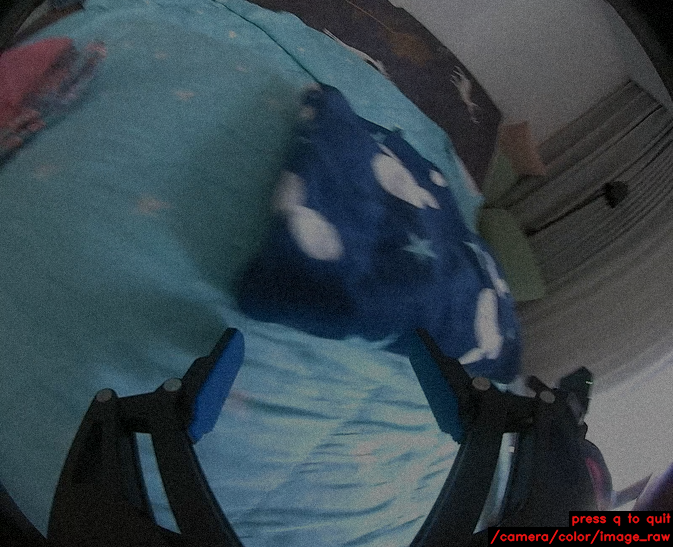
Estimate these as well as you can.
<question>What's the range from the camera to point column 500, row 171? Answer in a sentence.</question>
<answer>It's 110.5 centimeters away.</answer>
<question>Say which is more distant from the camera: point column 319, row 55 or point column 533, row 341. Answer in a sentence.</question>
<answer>The farther one is point column 533, row 341.</answer>
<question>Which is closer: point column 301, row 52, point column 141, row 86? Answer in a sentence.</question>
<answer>I'd say point column 141, row 86.</answer>
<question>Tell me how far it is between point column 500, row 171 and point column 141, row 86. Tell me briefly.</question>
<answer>Looks like 150.7 centimeters.</answer>
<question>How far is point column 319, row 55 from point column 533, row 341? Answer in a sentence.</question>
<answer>It comes to 146.0 centimeters.</answer>
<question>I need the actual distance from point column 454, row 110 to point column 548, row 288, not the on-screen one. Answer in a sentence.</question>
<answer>I get 97.1 centimeters.</answer>
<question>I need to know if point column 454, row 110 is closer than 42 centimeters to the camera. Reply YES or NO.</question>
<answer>NO</answer>
